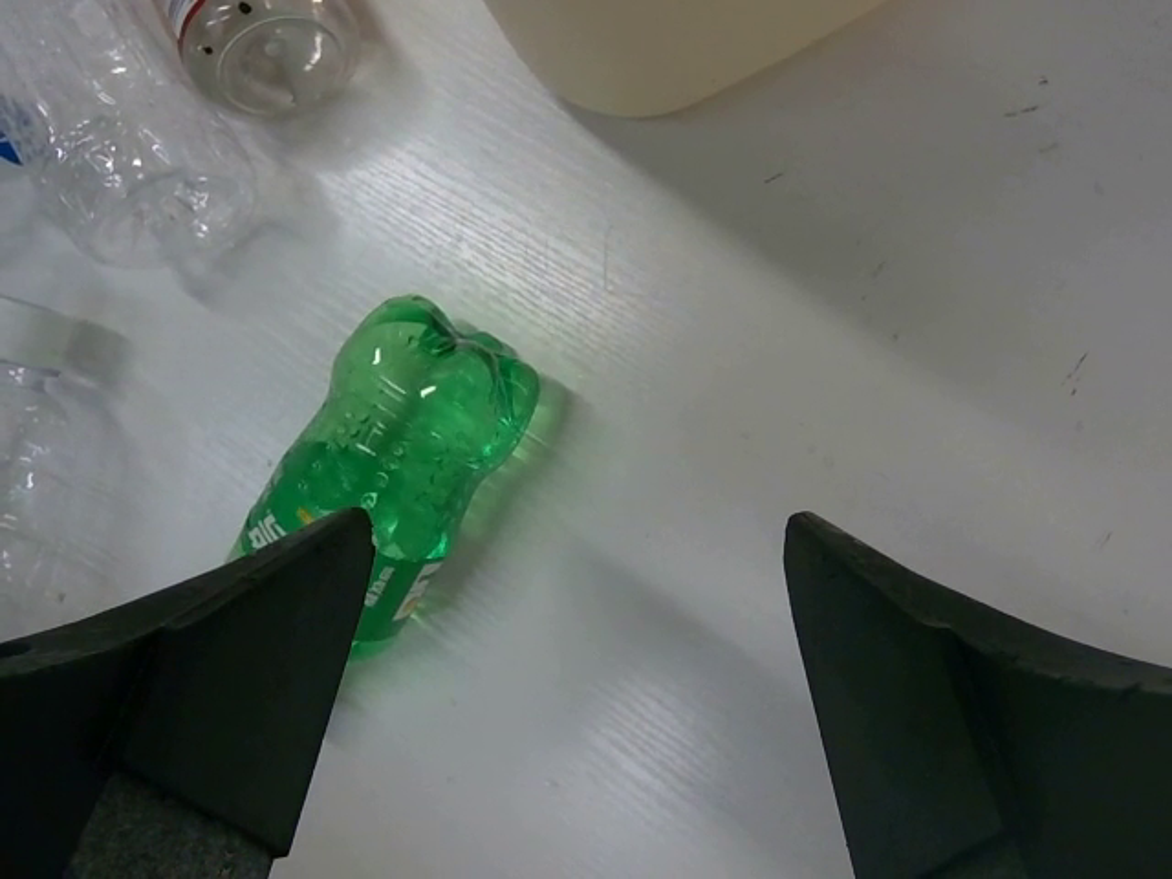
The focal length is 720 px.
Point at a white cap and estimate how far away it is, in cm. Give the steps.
Pixel: (33, 334)
Edge pixels: (24, 366), (38, 307)
Apparent size = √((38 - 24)² + (366 - 307)²) = 61 px
Physical size ≈ 2.1 cm
Distance from the camera = focal length · physical size / apparent size = 720 · 2.1 / 61 = 24.8 cm
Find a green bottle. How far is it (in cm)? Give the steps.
Pixel: (429, 407)
Edge pixels: (309, 423), (460, 518)
Apparent size = √((460 - 309)² + (518 - 423)²) = 178 px
Physical size ≈ 5.6 cm
Distance from the camera = focal length · physical size / apparent size = 720 · 5.6 / 178 = 22.7 cm
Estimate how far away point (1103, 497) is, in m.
0.230
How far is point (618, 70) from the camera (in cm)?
24.3
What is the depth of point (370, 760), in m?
0.270
